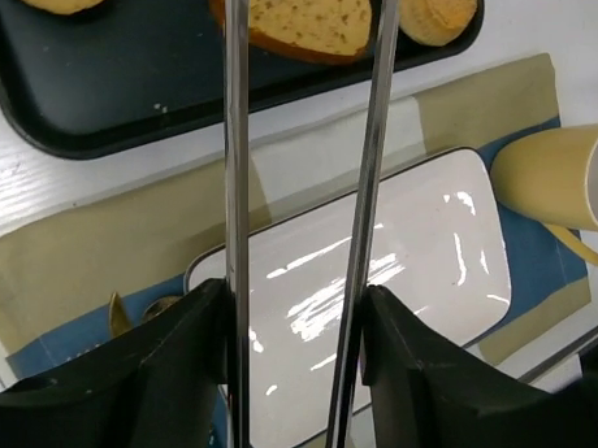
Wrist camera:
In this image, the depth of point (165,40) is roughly 12.6 in.
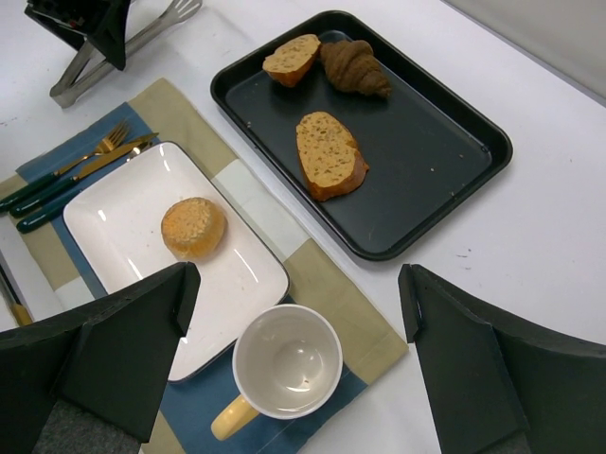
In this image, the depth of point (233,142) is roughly 18.6 in.
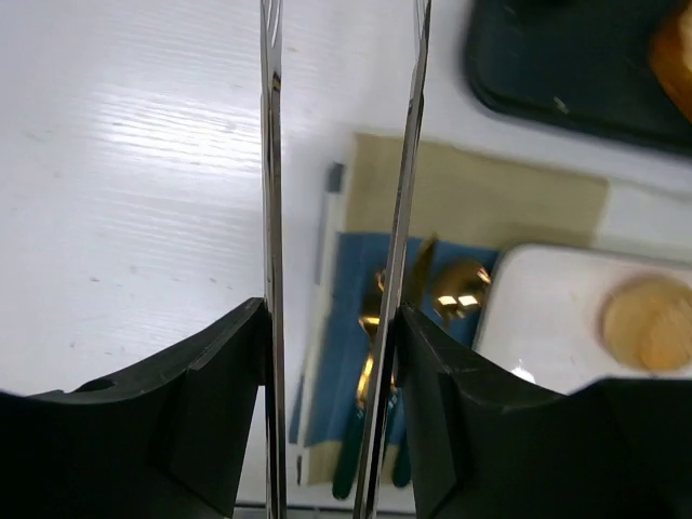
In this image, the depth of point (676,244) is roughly 11.9 in.
